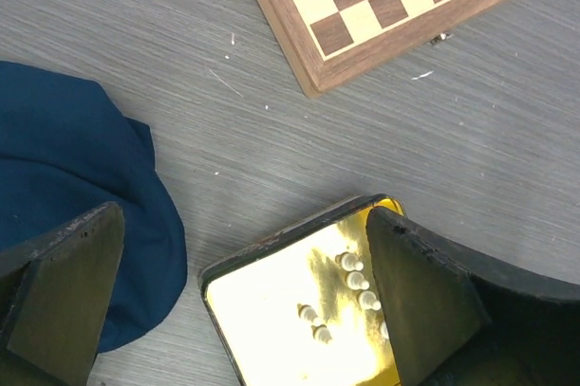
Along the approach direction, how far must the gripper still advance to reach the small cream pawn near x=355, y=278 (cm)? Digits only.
6.4
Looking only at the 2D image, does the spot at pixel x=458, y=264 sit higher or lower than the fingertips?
lower
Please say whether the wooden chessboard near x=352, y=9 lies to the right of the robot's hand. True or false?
true
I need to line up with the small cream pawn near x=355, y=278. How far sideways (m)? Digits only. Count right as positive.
0.090
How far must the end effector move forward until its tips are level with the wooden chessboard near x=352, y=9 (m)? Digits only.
0.250
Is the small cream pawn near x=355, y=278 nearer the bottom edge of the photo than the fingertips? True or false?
true
